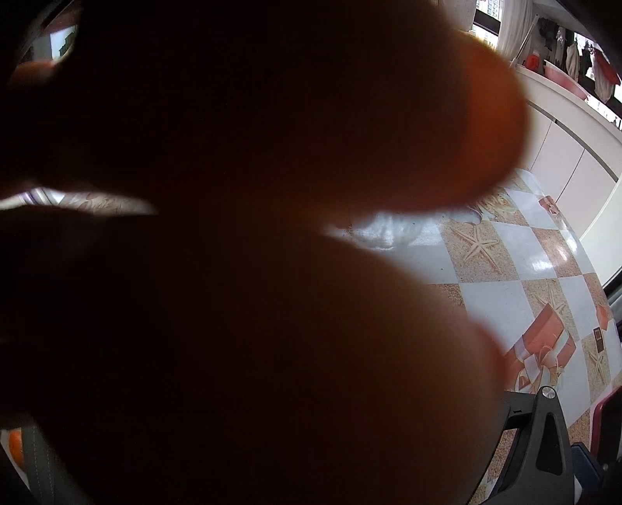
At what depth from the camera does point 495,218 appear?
0.568 feet

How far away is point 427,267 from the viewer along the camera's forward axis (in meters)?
0.141

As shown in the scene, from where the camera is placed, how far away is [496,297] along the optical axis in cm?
12.7

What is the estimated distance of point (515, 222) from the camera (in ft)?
0.563

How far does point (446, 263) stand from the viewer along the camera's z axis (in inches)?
5.62

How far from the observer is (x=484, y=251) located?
14.9 cm

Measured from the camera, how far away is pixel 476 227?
0.165m

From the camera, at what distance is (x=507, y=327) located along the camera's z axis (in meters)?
0.113

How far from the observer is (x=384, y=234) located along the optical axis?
0.508ft

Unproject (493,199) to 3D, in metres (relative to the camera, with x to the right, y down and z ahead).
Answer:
(0.186, -0.069, 0.190)
